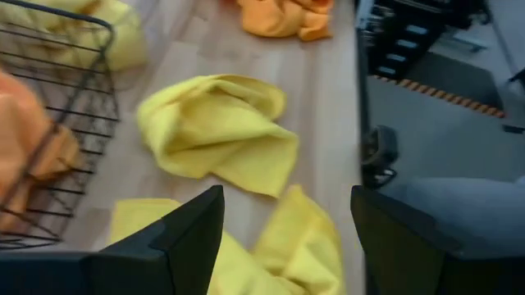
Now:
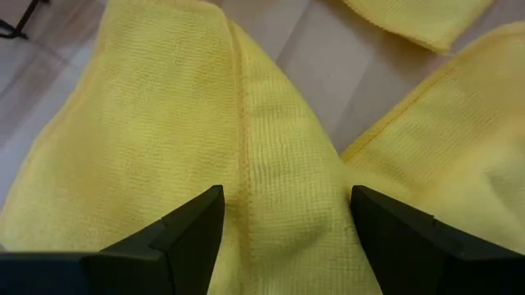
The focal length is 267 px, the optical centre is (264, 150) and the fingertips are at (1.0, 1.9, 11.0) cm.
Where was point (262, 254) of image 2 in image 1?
out of view
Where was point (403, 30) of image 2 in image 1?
[260, 191]
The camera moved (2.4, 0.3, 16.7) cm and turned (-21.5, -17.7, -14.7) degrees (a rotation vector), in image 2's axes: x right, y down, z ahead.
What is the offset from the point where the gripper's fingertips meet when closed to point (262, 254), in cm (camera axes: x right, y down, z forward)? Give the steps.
In image 1: out of view, so can't triangulate
Estimated depth ≈ 10.1 cm
Right of the camera = (x - centre x) · depth / focal length = (262 - 264) · 10.1 / 267 = -0.1 cm
Down from the camera = (y - centre y) · depth / focal length = (254 - 150) · 10.1 / 267 = 3.9 cm
From the fingertips = (right, down, depth) - fingertips = (-0.1, 3.9, 10.1) - (1.0, 1.9, 11.0) = (-1.1, 2.0, -0.9) cm
Between the fingers? maybe
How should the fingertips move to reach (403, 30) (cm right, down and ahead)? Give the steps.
In image 1: (260, 191)
Lens distortion: small
Without the rotation = (260, 191) rotated by (21.5, 17.7, 14.7) degrees = (348, 98)
Disparity in y = 98 - 30 = 68 px
Pixels from centre = 98 - 150 = -52 px
Depth = (focal length · move down - pixels from centre · move ahead) / disparity = (267 · 0.3 - (-52) · 16.7) / 68 = (80.1 - (-868.4)) / 68 = 948.5 / 68 = 13.9 cm
Right of the camera = (x - centre x) · depth / focal length = (403 - 264) · 13.9 / 267 = 7.2 cm
Down from the camera = (y - centre y) · depth / focal length = (30 - 150) · 13.9 / 267 = -6.2 cm
From the fingertips = (right, down, depth) - fingertips = (7.2, -6.2, 13.9) - (1.0, 1.9, 11.0) = (6.2, -8.1, 2.9) cm
Between the fingers? no
